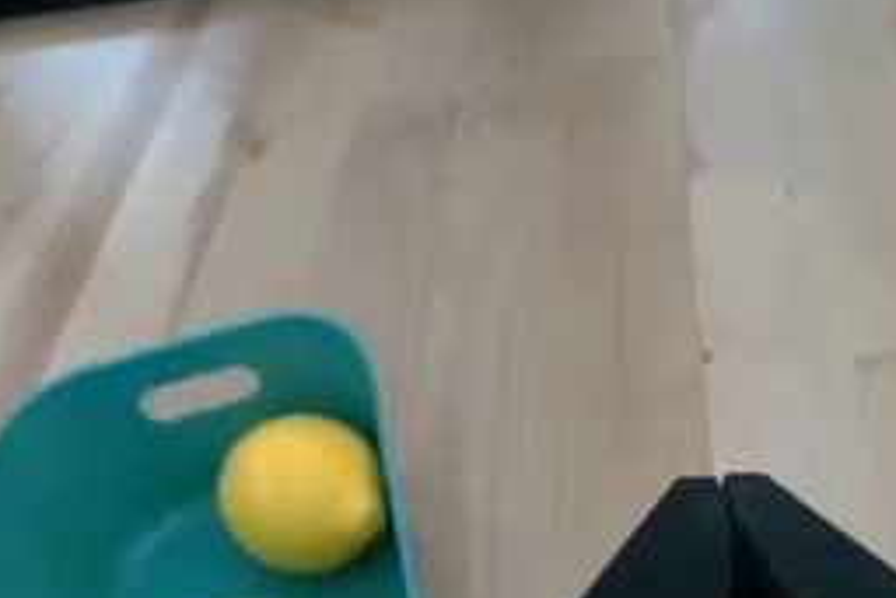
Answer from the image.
* **the yellow lemon_width:** 4.5 centimeters.
* **sensor-to-teal tupperware distance:** 32.3 centimeters.
* **d(the yellow lemon seen at (302, 477), the teal tupperware seen at (99, 564)):** 7.4 centimeters.
